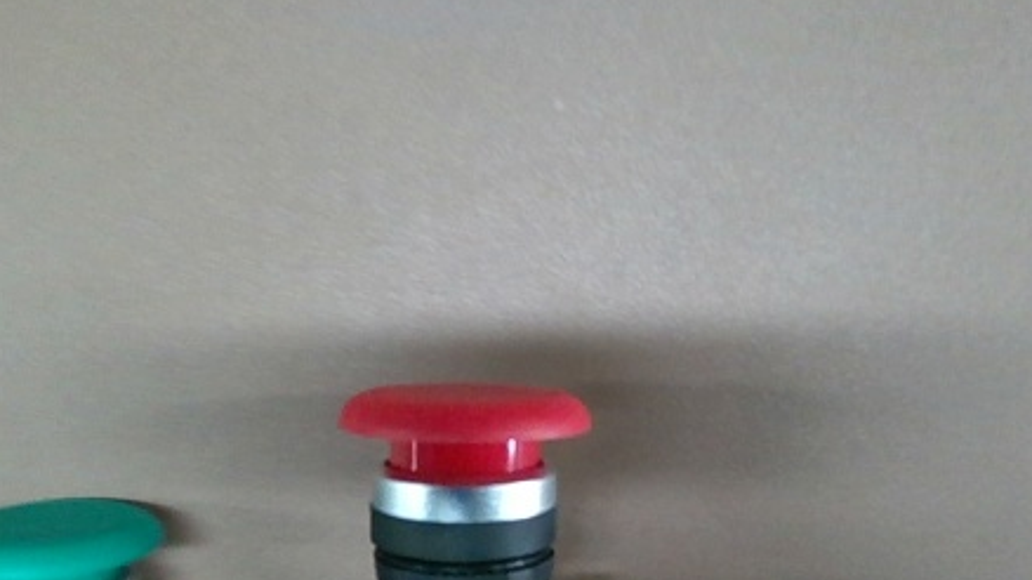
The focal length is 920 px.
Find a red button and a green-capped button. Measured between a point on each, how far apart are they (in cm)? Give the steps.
Red button: at (455, 435), depth ≈ 14.2 cm
Green-capped button: at (50, 552), depth ≈ 16.1 cm
Gap in the image plane ≈ 7.7 cm
Depth gap = 16.1 - 14.2 = 1.9 cm
Straight-line distance = √(gap in the image plane² + depth gap²) = √(7.7² + 1.9²) = 7.9 cm
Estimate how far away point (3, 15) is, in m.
0.178
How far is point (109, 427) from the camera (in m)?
0.187
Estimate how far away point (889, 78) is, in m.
0.170
